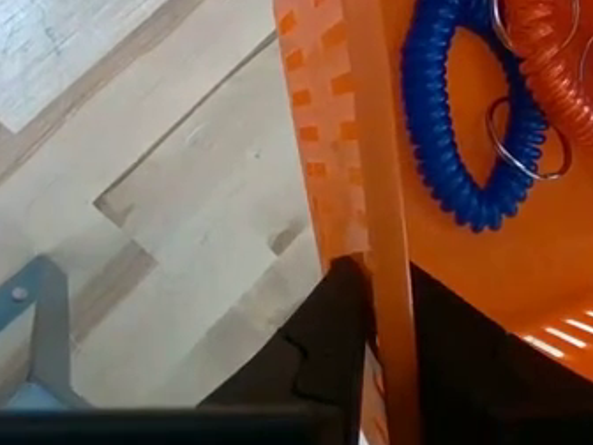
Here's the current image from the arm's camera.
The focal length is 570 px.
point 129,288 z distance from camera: 288 mm
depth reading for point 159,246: 290 mm
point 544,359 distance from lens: 67 mm
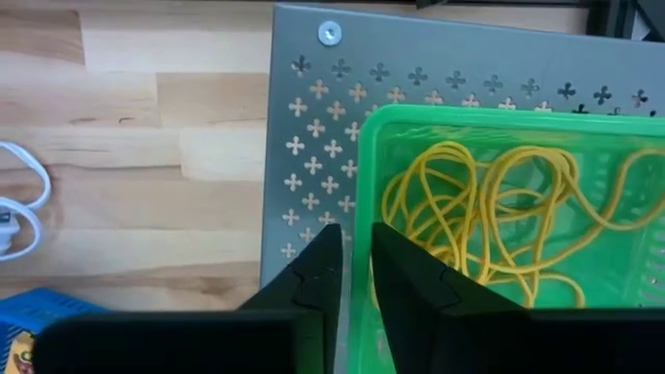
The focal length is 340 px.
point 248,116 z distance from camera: 276 mm
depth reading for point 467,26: 136 mm
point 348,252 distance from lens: 154 mm
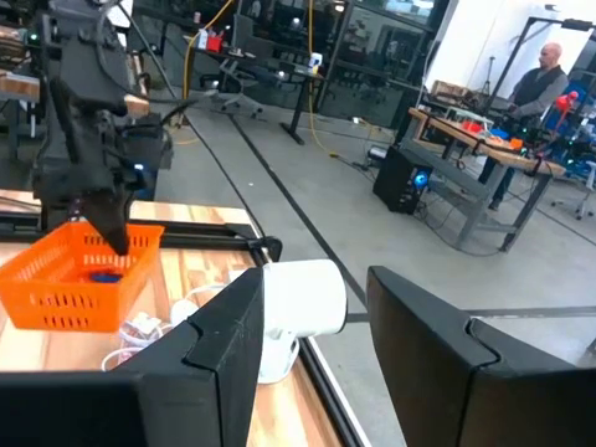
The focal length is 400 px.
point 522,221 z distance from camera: 3324 mm
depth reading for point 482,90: 3740 mm
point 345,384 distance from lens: 1688 mm
